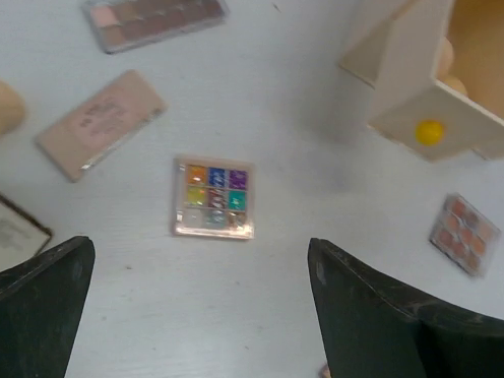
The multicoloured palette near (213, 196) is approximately 7.3 centimetres in width.
